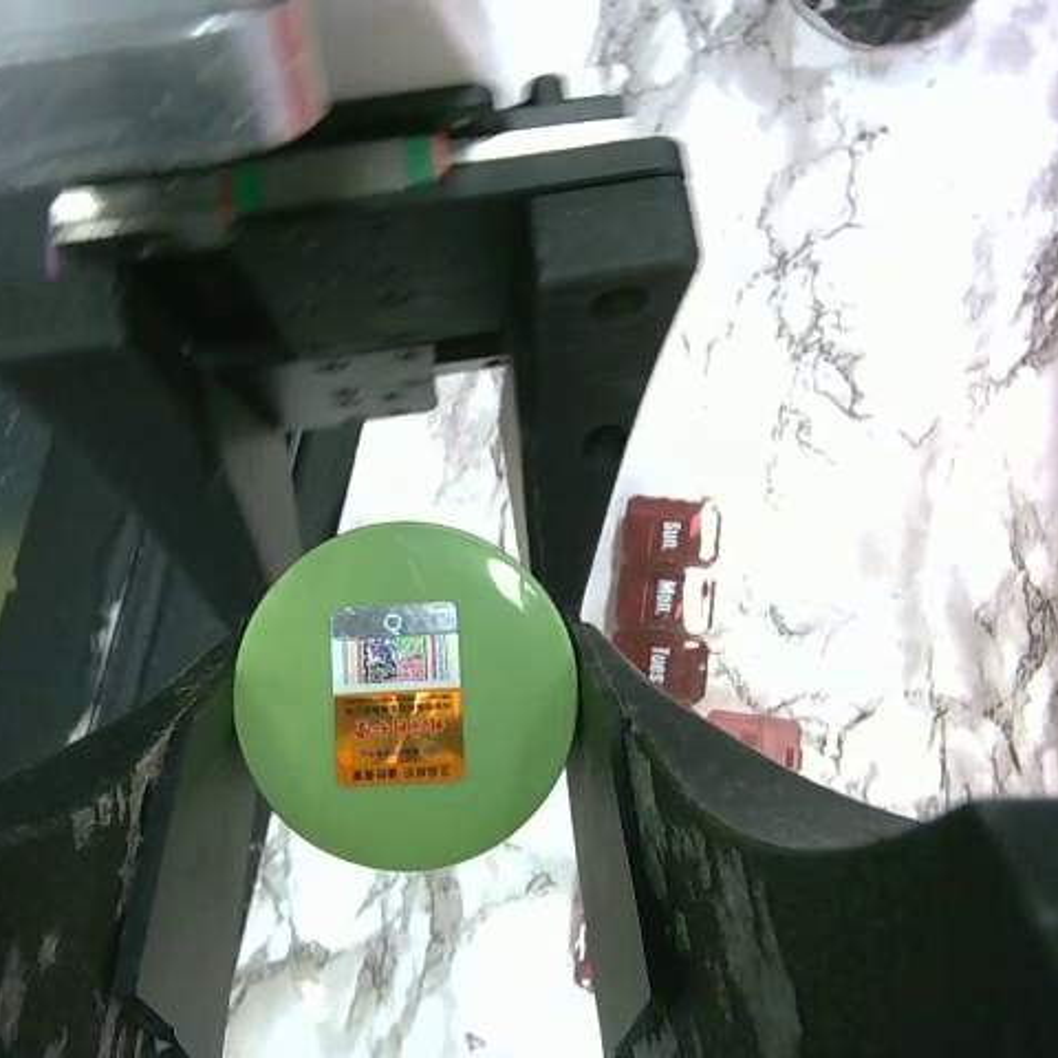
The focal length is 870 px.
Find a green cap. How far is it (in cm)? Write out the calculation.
Position in the image: (406, 693)
Edge pixels: (405, 523), (405, 869)
Size in the image = 869 − 523 = 346 px
Physical size ≈ 4.8 cm
Depth = focal length × physical size / size in the image = 870 × 4.8 / 346 = 12.1 cm
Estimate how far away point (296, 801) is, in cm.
11.9
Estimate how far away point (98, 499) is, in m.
0.433
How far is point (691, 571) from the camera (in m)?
0.383
